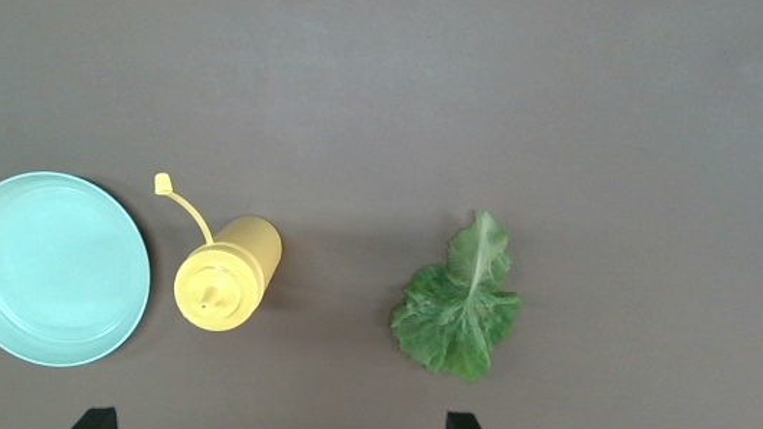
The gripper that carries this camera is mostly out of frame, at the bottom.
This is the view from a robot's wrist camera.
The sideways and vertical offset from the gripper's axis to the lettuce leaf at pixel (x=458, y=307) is 0.145 metres to the right and 0.067 metres down.
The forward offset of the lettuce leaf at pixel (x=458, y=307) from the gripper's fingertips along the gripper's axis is 0.375 metres.
